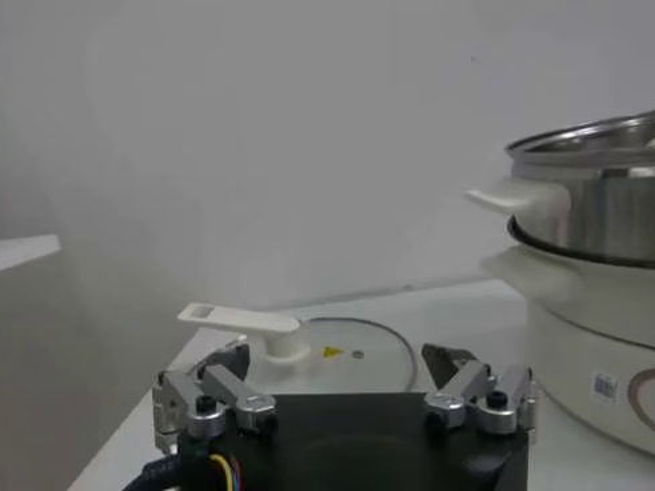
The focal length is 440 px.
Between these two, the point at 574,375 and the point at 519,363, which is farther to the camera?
the point at 519,363

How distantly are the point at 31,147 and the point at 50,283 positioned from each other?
0.768ft

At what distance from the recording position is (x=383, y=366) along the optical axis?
47.5 cm

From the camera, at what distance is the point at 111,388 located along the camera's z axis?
31.84 inches

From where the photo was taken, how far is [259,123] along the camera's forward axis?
64.9 centimetres

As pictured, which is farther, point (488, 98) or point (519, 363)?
point (488, 98)

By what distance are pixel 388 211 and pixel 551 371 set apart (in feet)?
1.181

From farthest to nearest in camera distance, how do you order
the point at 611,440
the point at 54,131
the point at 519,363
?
1. the point at 54,131
2. the point at 519,363
3. the point at 611,440

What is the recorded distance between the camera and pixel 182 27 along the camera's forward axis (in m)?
0.617

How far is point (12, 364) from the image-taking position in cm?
80.8

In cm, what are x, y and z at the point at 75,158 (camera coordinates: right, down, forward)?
(-40.2, -13.9, 68.3)

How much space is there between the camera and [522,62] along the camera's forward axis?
0.603 metres

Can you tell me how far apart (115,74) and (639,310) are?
27.33 inches

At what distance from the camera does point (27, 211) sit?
71.5 cm

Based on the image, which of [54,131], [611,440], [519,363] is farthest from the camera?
[54,131]

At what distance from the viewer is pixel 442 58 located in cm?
60.8

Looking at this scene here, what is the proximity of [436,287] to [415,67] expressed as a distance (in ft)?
1.080

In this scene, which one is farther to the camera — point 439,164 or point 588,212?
point 439,164

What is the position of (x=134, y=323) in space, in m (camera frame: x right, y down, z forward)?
(-0.344, 0.138, 0.763)

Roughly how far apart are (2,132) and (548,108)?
32.67 inches

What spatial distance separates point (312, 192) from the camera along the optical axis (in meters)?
0.675

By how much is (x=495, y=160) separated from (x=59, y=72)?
0.663m

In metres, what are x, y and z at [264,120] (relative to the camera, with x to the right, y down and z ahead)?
(-0.094, -0.184, 0.648)
